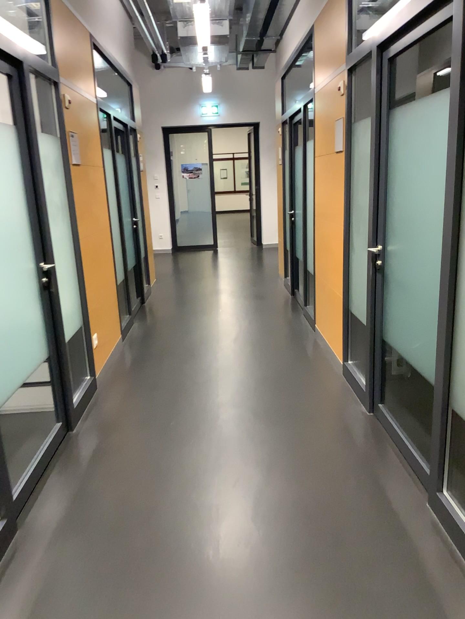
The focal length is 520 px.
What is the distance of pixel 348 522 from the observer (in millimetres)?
2172

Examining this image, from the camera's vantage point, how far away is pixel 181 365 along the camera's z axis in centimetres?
412

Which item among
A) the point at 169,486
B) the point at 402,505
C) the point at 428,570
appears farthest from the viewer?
the point at 169,486

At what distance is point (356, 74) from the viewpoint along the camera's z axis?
3.14 meters

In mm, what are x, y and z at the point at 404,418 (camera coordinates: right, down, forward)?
(979, 656, 2938)

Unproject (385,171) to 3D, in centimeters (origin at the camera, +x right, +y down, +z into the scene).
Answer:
(82, -70, 276)

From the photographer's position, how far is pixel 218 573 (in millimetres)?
1932

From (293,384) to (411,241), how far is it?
62.1 inches

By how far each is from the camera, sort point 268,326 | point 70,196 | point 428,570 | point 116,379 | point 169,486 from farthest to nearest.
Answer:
point 268,326, point 116,379, point 70,196, point 169,486, point 428,570

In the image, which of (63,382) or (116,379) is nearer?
(63,382)

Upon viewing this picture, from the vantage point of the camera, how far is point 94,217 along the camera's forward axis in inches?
156

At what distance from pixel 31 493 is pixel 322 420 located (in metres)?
1.62

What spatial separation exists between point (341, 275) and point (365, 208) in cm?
73

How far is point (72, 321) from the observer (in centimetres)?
342

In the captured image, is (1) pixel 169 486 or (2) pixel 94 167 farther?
(2) pixel 94 167

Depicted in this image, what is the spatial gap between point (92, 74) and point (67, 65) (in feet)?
1.53

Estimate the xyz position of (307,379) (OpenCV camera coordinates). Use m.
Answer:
(0.54, 0.55, 3.70)

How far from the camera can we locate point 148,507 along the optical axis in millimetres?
2332

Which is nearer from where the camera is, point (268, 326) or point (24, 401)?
point (24, 401)

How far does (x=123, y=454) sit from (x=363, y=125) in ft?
7.69

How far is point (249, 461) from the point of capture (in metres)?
2.66

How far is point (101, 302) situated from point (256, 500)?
2216mm

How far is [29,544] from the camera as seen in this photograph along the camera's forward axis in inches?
84.0
